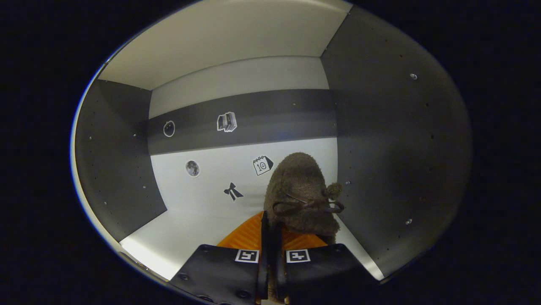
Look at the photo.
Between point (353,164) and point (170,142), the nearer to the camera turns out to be point (353,164).
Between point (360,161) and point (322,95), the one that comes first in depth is point (360,161).
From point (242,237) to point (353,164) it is 21.4cm.
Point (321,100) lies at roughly 25.6cm from the camera.
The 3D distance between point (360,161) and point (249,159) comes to 21.1cm.
